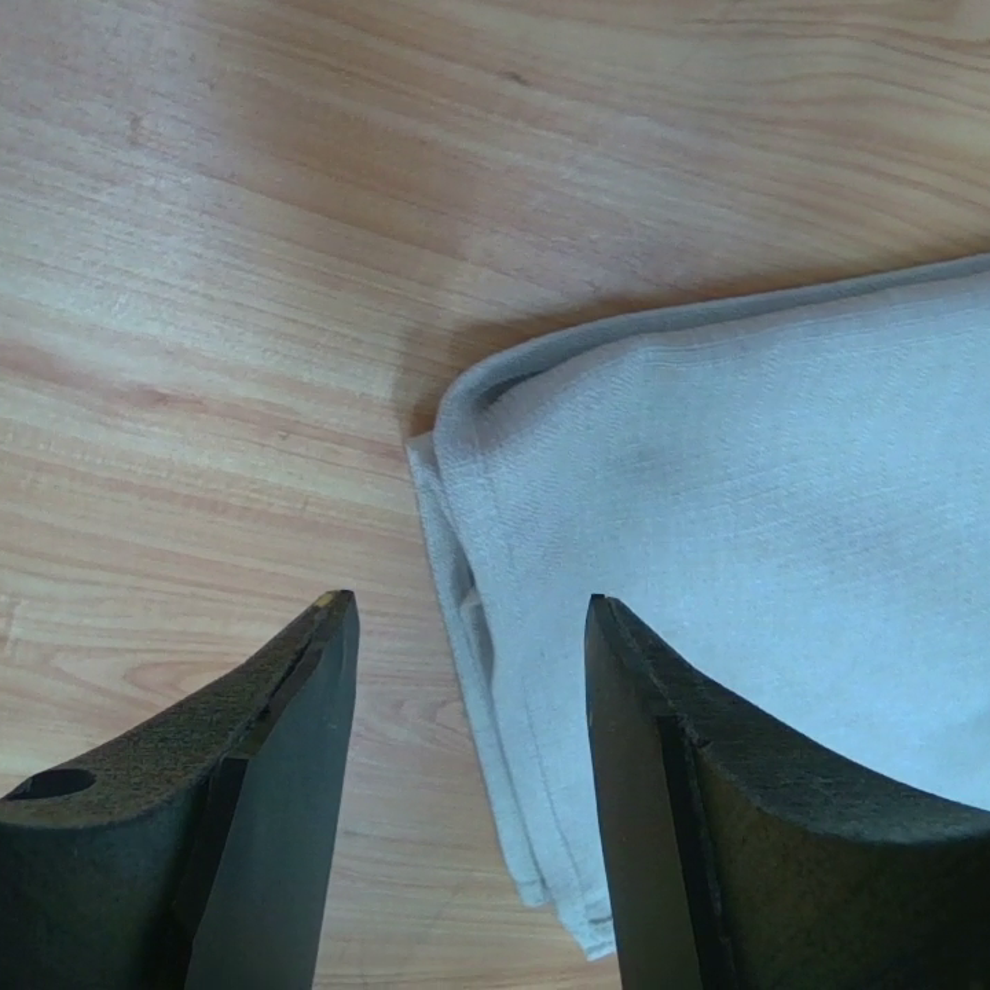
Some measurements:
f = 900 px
fingertip-to-cloth seen at (949,486) lateral offset (cm; count right as positive) = 12.5
the cloth seen at (949,486) forward separation from the gripper tips along the tool axis (cm) = 7.4
